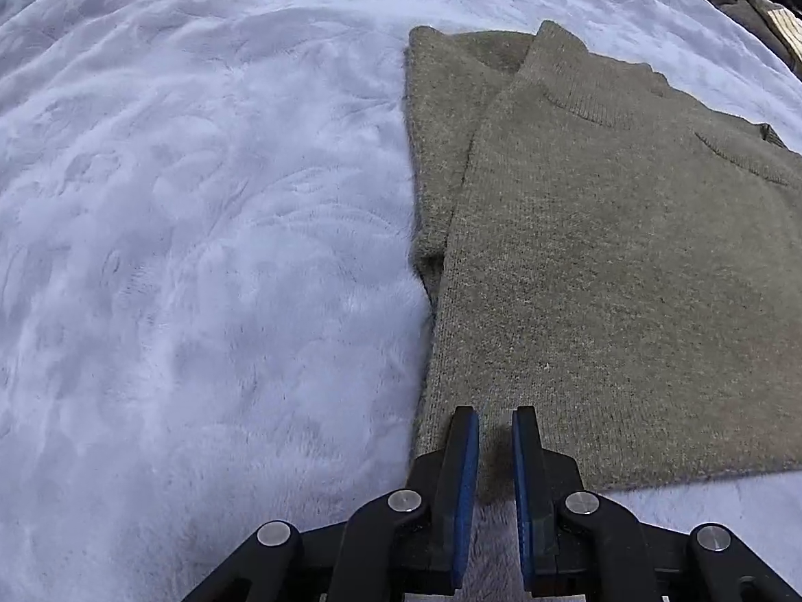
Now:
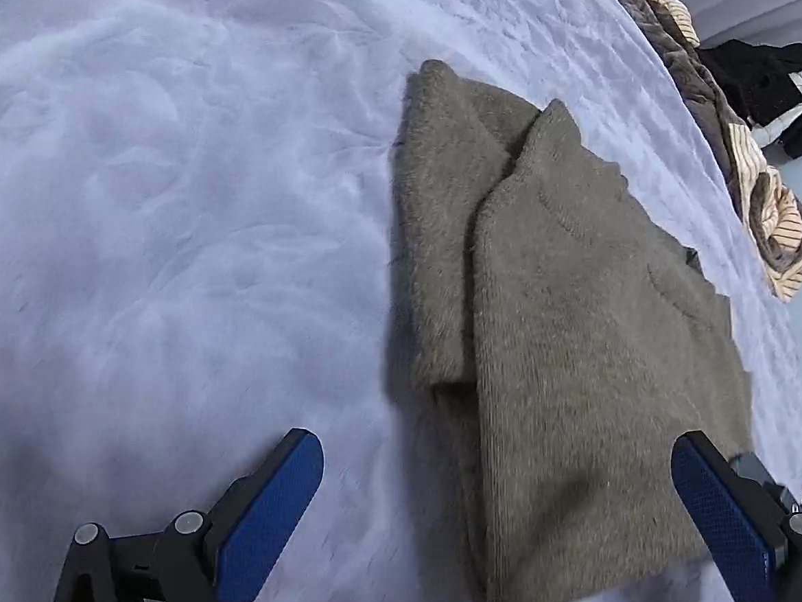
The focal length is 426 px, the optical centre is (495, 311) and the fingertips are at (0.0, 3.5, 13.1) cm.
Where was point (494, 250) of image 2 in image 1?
[492, 145]
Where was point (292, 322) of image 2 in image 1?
[325, 229]
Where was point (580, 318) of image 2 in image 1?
[626, 193]
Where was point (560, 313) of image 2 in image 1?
[597, 190]
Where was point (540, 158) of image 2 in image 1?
[537, 69]
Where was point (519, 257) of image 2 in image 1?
[533, 149]
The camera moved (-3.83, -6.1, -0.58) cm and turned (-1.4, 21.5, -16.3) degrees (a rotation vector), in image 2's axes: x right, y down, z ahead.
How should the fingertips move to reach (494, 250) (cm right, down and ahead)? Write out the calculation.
Same point in image 1: (492, 145)
Lens distortion: small
With the camera's turn undone = (492, 145) rotated by (1.4, -21.5, 16.3) degrees = (379, 106)
Disparity in y = 106 - 250 = -144 px
Pixels from centre = 106 - 311 = -205 px
Depth = (focal length · move down - pixels from centre · move ahead) / disparity = (426 · (-6.1) - (-205) · (-0.58)) / (-144) = (-2598.6 - 118.9) / (-144) = -2717.5 / (-144) = 18.9 cm
Right of the camera = (x - centre x) · depth / focal length = (494 - 495) · 18.9 / 426 = 0.0 cm
Down from the camera = (y - centre y) · depth / focal length = (250 - 311) · 18.9 / 426 = -2.7 cm
From the fingertips = (right, down, depth) - fingertips = (0.0, -2.7, 18.9) - (0.0, 3.5, 13.1) = (0.0, -6.2, 5.8) cm
Would the fingertips close on that exact spot? no
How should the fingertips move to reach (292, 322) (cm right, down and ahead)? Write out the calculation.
Same point in image 1: (325, 229)
Lens distortion: large, but it has little effect on this depth
With the camera's turn undone = (325, 229) rotated by (1.4, -21.5, 16.3) degrees = (139, 113)
Disparity in y = 113 - 322 = -209 px
Pixels from centre = 113 - 311 = -198 px
Depth = (focal length · move down - pixels from centre · move ahead) / disparity = (426 · (-6.1) - (-198) · (-0.58)) / (-209) = (-2598.6 - 114.84) / (-209) = -2713.44 / (-209) = 13.0 cm
Right of the camera ≈ -6.7 cm
Down from the camera ≈ 0.3 cm
From the fingertips = (right, down, depth) - fingertips = (-6.7, 0.3, 13.0) - (0.0, 3.5, 13.1) = (-6.7, -3.2, -0.1) cm
Would the fingertips close on that exact spot? no
